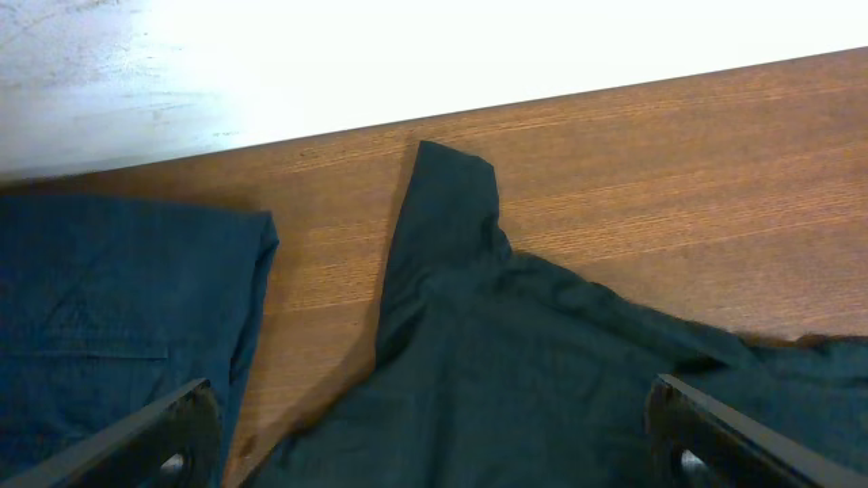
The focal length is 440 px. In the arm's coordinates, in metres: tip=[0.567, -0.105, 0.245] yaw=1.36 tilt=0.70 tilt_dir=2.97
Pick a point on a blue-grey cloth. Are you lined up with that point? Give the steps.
Blue-grey cloth: pixel (133, 275)
Where the gripper would land if lowered vertically: (445, 366)
Offset right in the image ≈ -0.227 m
Offset up in the image ≈ 0.062 m
Image right, in the arm's axes = (cos(yaw), sin(yaw)) = (cos(1.36), sin(1.36)) = (0.209, 0.978)
Image up, in the arm's axes = (-sin(yaw), cos(yaw)) = (-0.978, 0.209)
Move = offset right * image right + offset up * image up = -0.227 * (0.209, 0.978) + 0.062 * (-0.978, 0.209) = (-0.108, -0.209) m
New position = tip + move = (0.567, -0.105) + (-0.108, -0.209) = (0.459, -0.314) m
Distance to move = sqrt((-0.108)^2 + (-0.209)^2) = 0.235 m
Lined up (within 0.02 m)? 0.235 >= 0.02, so no
